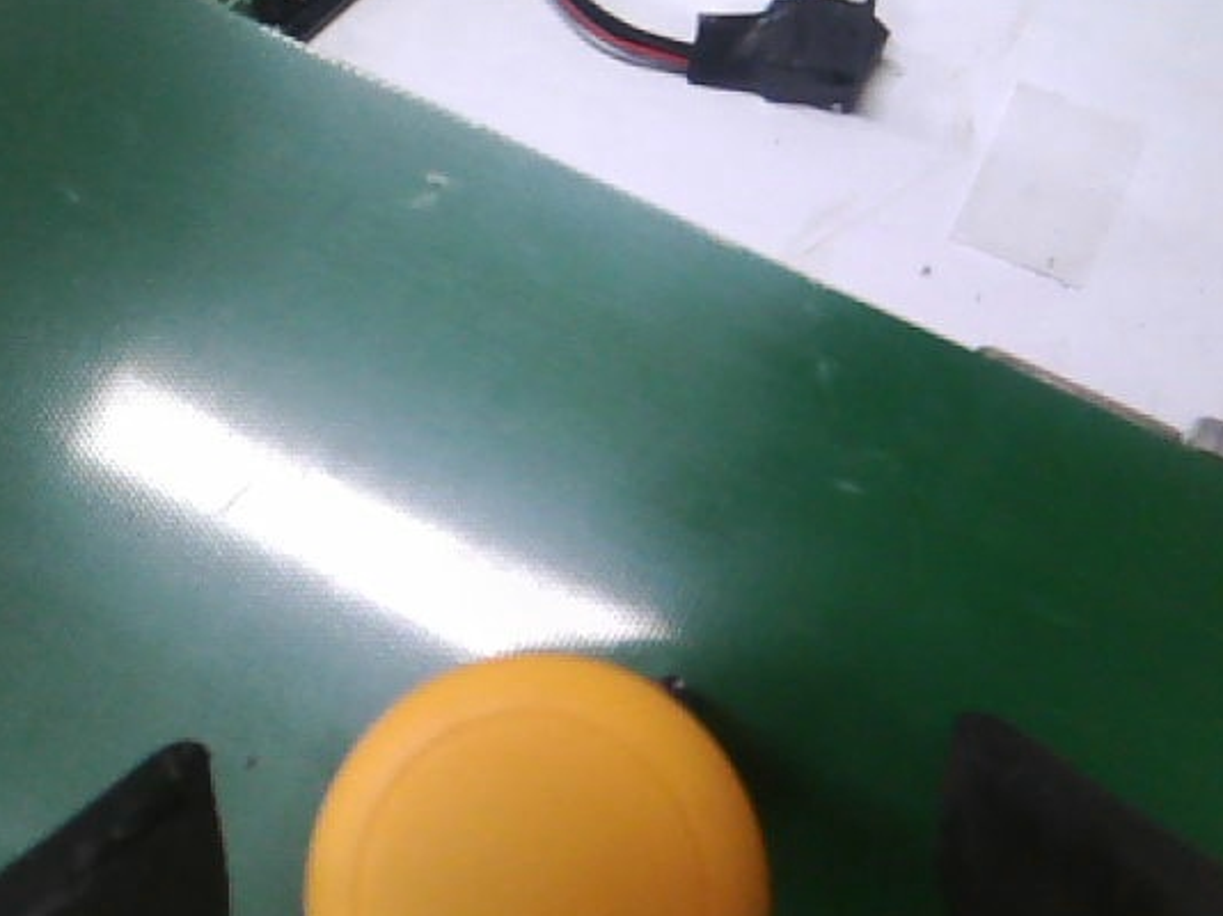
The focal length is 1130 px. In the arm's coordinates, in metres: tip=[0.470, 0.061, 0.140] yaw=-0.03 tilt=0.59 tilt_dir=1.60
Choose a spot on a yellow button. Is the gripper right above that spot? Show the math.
Yellow button: at (537, 869)
Where the gripper would land: (598, 819)
Error right in the image ~ -0.006 m
Error up in the image ~ -0.004 m
Image right, in the arm's axes = (cos(yaw), sin(yaw)) = (cos(-0.03), sin(-0.03)) = (1.000, -0.030)
Image up, in the arm's axes = (-sin(yaw), cos(yaw)) = (0.030, 1.000)
Move = error right * image right + error up * image up = -0.006 * (1.000, -0.030) + (-0.004) * (0.030, 1.000) = (-0.006, -0.004) m
New position = tip + move = (0.470, 0.061) + (-0.006, -0.004) = (0.464, 0.057) m
Distance to move = sqrt((-0.006)**2 + (-0.004)**2) = 0.007 m
Lined up (within 0.02 m)? 0.007 < 0.02, so yes
